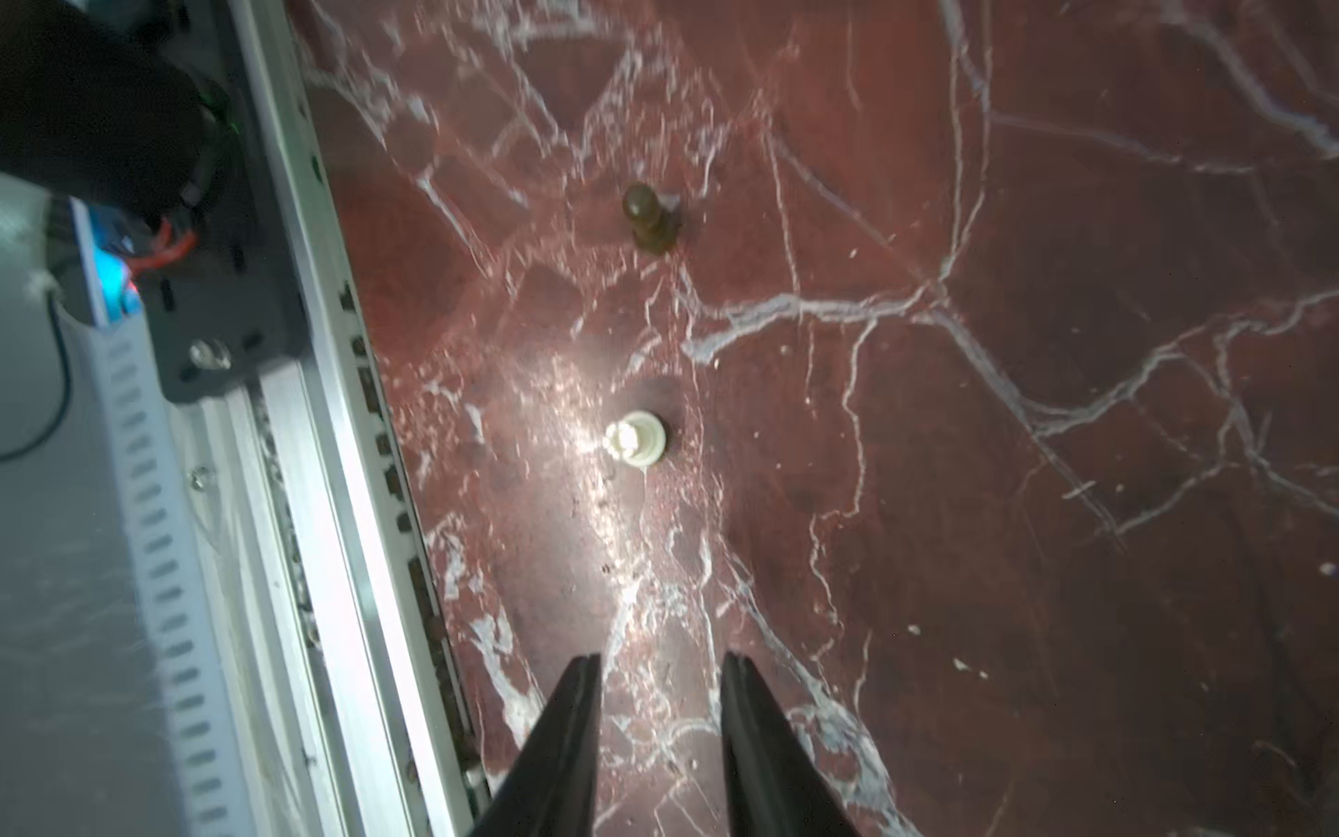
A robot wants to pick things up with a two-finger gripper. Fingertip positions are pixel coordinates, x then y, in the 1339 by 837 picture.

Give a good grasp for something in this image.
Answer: [[612, 215], [699, 243]]

